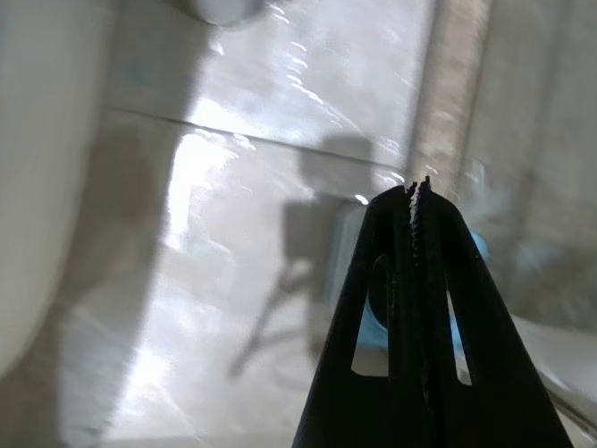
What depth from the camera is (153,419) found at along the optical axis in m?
0.599

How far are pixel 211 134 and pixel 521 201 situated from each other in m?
0.317

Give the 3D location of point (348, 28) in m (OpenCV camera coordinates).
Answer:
(0.050, -0.191, 0.565)

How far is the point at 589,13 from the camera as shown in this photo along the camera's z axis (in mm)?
550

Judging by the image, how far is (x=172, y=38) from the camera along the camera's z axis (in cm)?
57.4

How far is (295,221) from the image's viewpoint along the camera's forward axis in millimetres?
588

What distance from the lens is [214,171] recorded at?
586 millimetres

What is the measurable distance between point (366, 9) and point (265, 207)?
21.7cm

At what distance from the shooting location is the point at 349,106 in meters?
0.571

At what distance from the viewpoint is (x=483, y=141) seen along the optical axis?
541 mm

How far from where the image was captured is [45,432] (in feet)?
1.940

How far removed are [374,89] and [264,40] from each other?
0.385ft

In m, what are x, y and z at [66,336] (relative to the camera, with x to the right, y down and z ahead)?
(-0.225, 0.110, 0.586)

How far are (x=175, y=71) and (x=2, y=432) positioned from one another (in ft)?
1.286

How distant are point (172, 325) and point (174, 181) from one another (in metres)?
0.144

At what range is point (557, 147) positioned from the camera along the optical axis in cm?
56.0

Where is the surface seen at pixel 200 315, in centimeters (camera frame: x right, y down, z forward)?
(-9.8, 9.1, 59.5)

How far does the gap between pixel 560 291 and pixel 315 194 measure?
0.279 m
